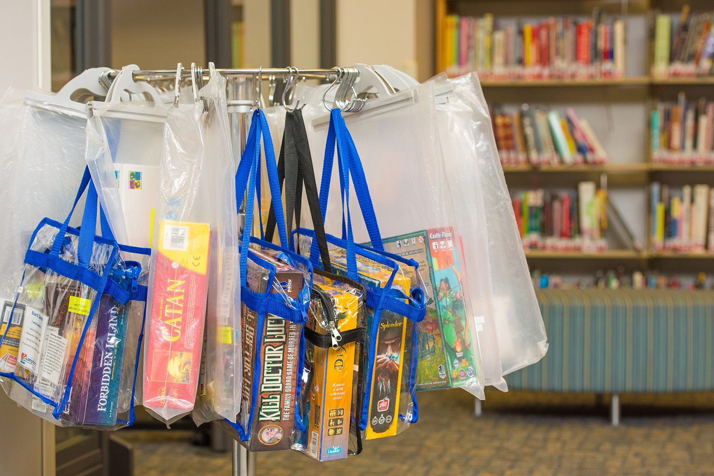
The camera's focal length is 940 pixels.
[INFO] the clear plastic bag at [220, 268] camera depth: 1.4 m
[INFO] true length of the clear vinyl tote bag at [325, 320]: 0.5 m
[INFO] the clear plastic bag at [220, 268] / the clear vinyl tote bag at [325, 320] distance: 0.2 m
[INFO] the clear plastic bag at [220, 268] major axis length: 0.5 m
